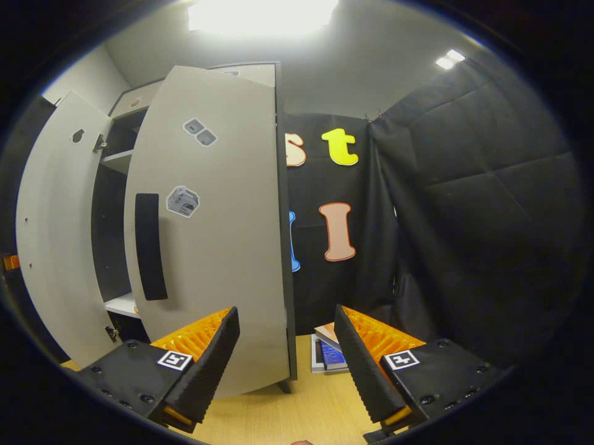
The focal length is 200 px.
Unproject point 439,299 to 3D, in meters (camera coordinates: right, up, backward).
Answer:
(0.609, -0.362, -0.620)

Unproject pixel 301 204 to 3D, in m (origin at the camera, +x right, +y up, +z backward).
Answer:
(0.023, 0.096, -0.946)

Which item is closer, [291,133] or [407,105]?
[407,105]

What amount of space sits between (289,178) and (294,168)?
0.071 meters

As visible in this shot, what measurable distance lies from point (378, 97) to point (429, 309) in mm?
1397

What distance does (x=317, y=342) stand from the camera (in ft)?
2.214

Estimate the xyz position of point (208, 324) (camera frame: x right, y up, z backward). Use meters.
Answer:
(-0.059, -0.077, -0.106)

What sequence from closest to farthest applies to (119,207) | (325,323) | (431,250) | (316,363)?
(119,207)
(316,363)
(431,250)
(325,323)

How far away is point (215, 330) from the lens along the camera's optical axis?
10.0 cm

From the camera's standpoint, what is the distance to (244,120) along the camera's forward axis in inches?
12.57

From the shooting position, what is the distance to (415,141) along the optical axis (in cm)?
71.3

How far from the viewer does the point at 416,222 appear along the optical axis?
0.772 m

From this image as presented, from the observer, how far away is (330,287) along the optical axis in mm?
926

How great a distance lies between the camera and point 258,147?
1.080 feet

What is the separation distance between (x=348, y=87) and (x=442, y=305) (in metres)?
1.486

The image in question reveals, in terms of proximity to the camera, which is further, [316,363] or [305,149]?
[305,149]

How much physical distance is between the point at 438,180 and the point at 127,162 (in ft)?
3.490

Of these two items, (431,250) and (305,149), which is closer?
(431,250)

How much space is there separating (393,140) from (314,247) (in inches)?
29.39

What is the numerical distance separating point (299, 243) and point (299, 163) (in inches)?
18.06

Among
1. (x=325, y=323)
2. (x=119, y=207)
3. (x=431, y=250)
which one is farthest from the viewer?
(x=325, y=323)

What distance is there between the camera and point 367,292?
0.943m

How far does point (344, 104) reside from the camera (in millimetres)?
1034
